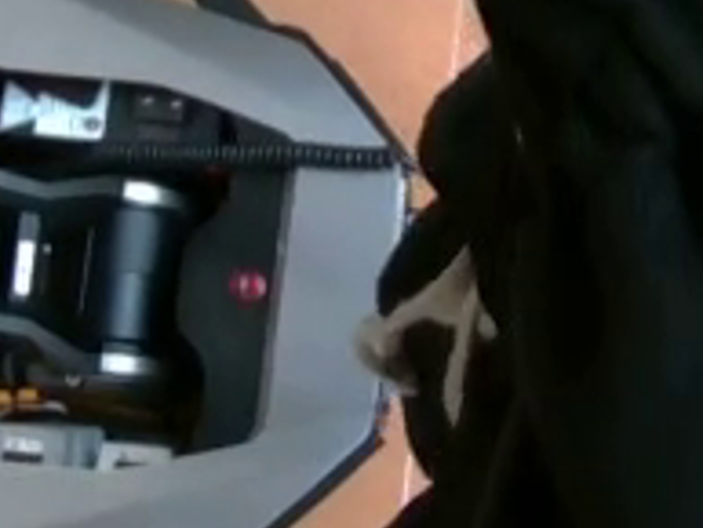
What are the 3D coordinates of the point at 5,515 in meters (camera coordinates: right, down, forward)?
(-0.271, 0.205, 1.020)

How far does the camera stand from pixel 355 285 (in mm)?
1010

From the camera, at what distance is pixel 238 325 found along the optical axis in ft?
3.373

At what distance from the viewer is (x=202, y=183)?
1082 mm

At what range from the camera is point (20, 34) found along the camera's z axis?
3.561ft

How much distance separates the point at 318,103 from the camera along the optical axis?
1.046 m

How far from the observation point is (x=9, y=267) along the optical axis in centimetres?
100.7

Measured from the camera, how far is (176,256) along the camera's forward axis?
3.543 ft

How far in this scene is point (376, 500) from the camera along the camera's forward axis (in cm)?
121.0

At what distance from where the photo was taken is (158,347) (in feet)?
3.545
